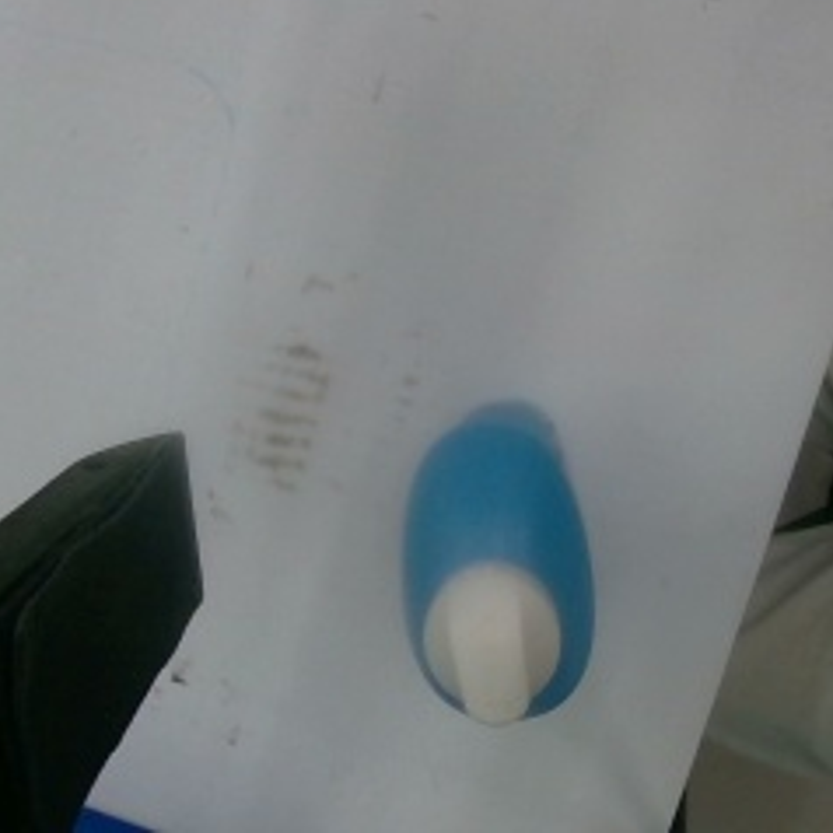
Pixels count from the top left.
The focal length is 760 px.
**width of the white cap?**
1.4 in.

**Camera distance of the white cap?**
6.8 in.

